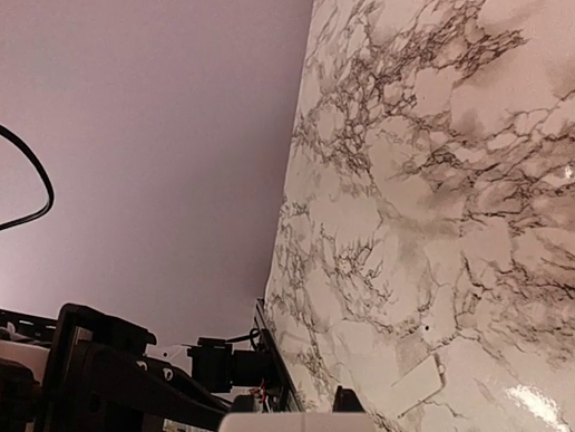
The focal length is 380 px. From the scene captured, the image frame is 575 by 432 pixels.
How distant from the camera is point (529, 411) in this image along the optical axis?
0.14m

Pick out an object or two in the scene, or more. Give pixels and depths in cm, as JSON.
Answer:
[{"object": "cover plate", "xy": [417, 385], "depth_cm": 23.5}]

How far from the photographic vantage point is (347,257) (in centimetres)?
39.1

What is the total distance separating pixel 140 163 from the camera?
0.71 metres

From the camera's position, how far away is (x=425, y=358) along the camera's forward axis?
0.775 feet

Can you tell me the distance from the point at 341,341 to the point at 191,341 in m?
0.51

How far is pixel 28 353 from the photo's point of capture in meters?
0.13

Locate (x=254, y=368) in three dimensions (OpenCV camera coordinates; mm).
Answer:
(-52, 245, 582)

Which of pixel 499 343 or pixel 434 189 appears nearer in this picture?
pixel 499 343

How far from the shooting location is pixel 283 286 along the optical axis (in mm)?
620

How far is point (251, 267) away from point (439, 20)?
2.016 feet

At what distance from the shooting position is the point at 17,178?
25.79 inches

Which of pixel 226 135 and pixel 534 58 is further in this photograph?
pixel 226 135

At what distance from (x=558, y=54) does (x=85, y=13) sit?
0.81 metres

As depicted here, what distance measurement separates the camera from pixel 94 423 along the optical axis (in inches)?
5.21

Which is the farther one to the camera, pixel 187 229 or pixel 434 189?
pixel 187 229

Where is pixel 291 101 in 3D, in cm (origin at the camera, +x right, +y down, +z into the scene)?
(0.8, -23.3, 75.8)

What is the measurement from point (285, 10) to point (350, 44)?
0.37m
